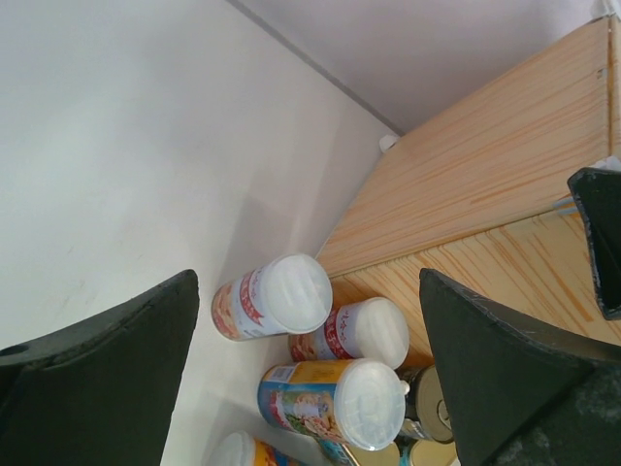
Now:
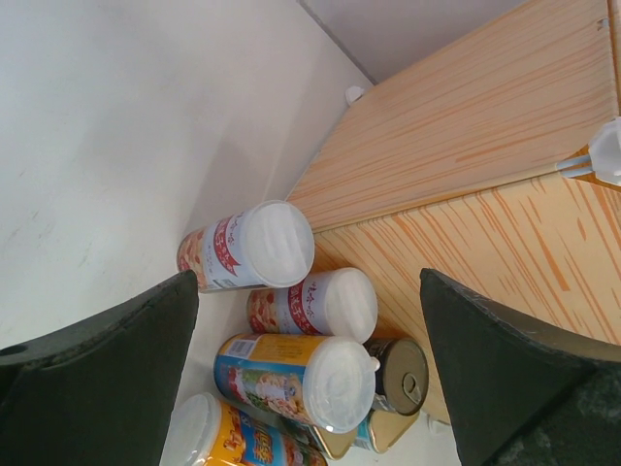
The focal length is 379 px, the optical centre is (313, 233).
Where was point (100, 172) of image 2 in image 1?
[140, 240]
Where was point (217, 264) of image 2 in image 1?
[245, 317]
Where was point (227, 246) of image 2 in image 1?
[251, 300]
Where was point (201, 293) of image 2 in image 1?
[235, 343]
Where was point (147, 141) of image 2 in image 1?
[179, 208]
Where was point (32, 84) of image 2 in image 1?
[83, 173]
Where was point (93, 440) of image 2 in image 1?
on the gripper
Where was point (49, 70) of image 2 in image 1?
[96, 159]
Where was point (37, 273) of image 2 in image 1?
hidden
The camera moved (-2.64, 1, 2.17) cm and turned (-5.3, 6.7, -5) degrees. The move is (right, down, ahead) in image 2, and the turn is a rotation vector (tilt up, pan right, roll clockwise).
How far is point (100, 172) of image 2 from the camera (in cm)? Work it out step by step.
Same point in image 1: (140, 240)
Lens distortion: small
Without the rotation = (140, 240) rotated by (5.3, -6.7, 5) degrees = (84, 186)
Parallax in x = 84 - 100 = -16 px
Pixels from centre = 84 - 313 = -229 px
Depth = (focal length * move right - pixels from centre * move ahead) / parallax = (379 * (-2.64) - (-229) * 2.17) / (-16) = (-1000.56 - (-496.93)) / (-16) = -503.63 / (-16) = 31.5 cm
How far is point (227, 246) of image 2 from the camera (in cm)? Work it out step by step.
Same point in image 1: (251, 300)
Lens distortion: small
Without the rotation = (251, 300) rotated by (5.3, -6.7, 5) degrees = (201, 258)
Parallax in x = 201 - 227 = -26 px
Pixels from centre = 201 - 313 = -112 px
Depth = (focal length * move right - pixels from centre * move ahead) / parallax = (379 * (-2.64) - (-112) * 2.17) / (-26) = (-1000.56 - (-243.04)) / (-26) = -757.52 / (-26) = 29.1 cm
